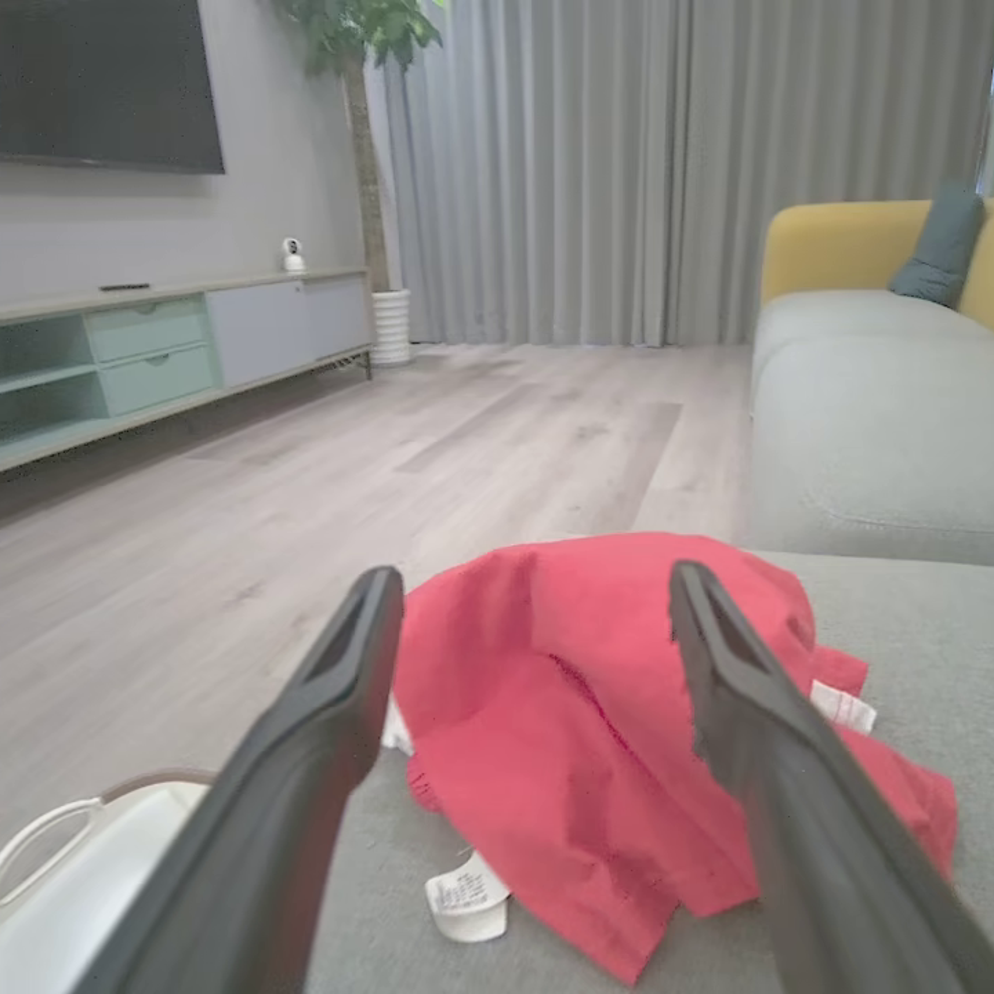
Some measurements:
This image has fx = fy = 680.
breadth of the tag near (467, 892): 3 cm.
